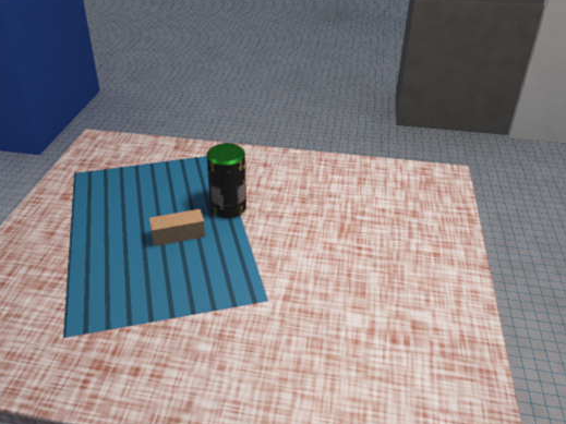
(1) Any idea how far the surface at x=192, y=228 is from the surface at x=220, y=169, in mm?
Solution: 109 millimeters
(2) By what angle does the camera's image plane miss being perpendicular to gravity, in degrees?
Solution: 51°
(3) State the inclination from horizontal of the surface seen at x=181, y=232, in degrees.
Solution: 90°
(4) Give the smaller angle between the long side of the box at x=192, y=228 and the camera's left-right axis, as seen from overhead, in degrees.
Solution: 18°
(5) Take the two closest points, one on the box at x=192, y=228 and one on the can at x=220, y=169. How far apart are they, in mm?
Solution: 32 millimeters
